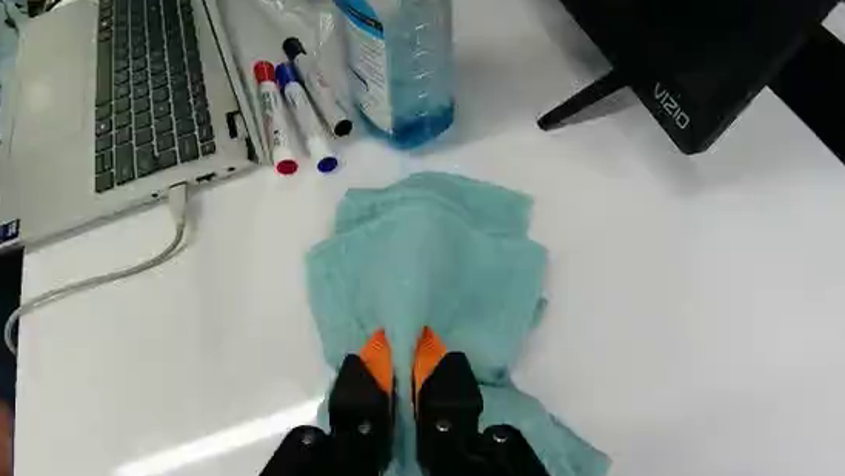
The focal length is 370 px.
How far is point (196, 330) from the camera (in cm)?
24.8
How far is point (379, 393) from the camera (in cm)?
12.3
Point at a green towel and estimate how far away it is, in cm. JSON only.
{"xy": [434, 250], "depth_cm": 17.5}
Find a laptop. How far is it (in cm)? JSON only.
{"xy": [126, 110], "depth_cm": 32.1}
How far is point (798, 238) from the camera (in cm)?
22.9
